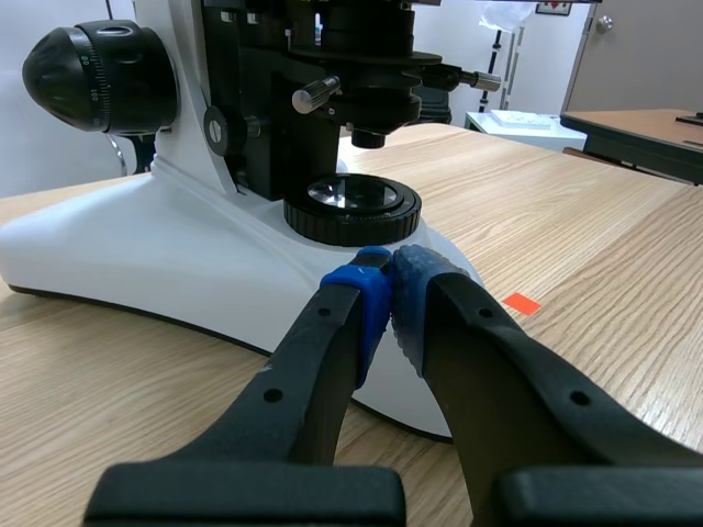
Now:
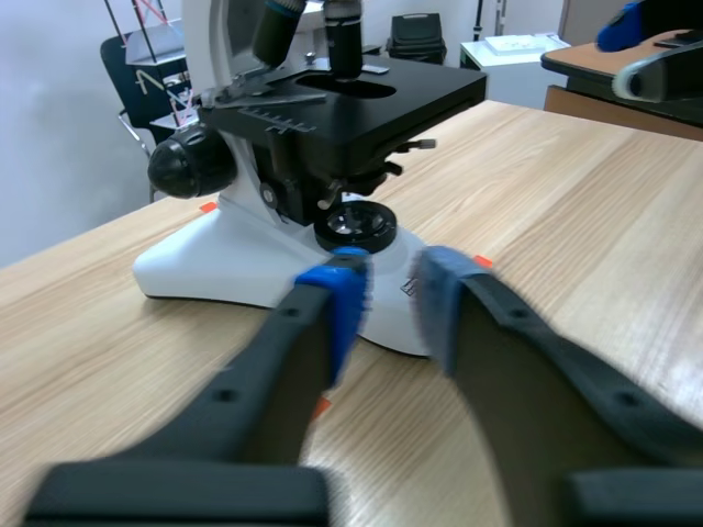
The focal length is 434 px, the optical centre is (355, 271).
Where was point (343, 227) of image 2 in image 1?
[333, 199]
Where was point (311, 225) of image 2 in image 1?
[281, 200]
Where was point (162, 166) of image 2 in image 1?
[45, 61]
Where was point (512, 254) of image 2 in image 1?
[566, 297]
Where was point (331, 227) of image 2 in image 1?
[314, 197]
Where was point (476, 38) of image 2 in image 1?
[481, 110]
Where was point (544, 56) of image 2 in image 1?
[564, 114]
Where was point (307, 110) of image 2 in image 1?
out of view
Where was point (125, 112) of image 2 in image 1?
hidden
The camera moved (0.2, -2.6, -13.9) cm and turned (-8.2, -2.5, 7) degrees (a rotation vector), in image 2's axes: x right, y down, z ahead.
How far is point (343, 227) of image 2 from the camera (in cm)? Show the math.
Match in image 1: (333, 199)
Lens distortion: small
With the camera's turn undone = (333, 199) rotated by (8.2, 2.5, -7) degrees = (339, 136)
Disparity in y = 136 - 227 = -91 px
Pixels from centre = 136 - 271 = -135 px
Depth = (focal length · move down - pixels from centre · move ahead) / disparity = (434 · (-2.6) - (-135) · (-13.9)) / (-91) = (-1128.4 - 1876.5) / (-91) = -3004.9 / (-91) = 33.0 cm
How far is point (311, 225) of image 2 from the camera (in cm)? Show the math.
Match in image 1: (281, 200)
Lens distortion: small
With the camera's turn undone = (281, 200) rotated by (8.2, 2.5, -7) degrees = (286, 144)
Disparity in y = 144 - 225 = -81 px
Pixels from centre = 144 - 271 = -127 px
Depth = (focal length · move down - pixels from centre · move ahead) / disparity = (434 · (-2.6) - (-127) · (-13.9)) / (-81) = (-1128.4 - 1765.3) / (-81) = -2893.7 / (-81) = 35.7 cm
